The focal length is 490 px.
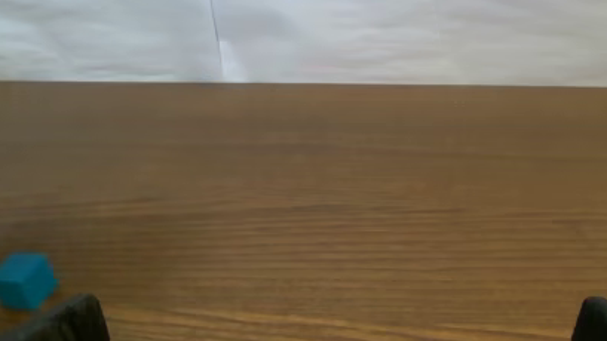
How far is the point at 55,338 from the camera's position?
84 millimetres

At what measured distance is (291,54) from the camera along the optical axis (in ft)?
2.051

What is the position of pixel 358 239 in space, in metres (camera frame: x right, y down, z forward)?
(0.043, 0.054, 0.376)

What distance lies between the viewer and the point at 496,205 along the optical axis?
1.306ft

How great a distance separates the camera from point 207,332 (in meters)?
0.312

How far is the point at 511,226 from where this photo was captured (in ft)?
1.224

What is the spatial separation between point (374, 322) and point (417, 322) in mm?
27

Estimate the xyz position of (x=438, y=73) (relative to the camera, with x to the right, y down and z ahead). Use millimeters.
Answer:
(171, -123, 603)

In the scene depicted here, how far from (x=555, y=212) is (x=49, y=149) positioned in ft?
1.653

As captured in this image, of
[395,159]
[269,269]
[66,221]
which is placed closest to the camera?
[269,269]

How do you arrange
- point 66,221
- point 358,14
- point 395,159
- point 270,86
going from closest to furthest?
point 66,221
point 395,159
point 358,14
point 270,86

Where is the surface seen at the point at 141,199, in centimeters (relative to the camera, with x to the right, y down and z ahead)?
(-14.3, 2.6, 44.4)

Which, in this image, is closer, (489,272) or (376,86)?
(489,272)

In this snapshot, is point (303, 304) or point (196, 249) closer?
point (303, 304)

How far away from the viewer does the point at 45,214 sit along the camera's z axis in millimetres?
435

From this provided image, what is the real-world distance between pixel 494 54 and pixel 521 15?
5.3 centimetres

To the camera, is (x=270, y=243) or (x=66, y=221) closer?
(x=270, y=243)

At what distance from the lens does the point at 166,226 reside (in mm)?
408

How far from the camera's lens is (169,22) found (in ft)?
2.074

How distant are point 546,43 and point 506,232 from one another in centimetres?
30.5

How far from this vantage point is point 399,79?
2.024ft

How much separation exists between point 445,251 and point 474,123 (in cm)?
21.0

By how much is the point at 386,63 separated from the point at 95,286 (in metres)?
0.419
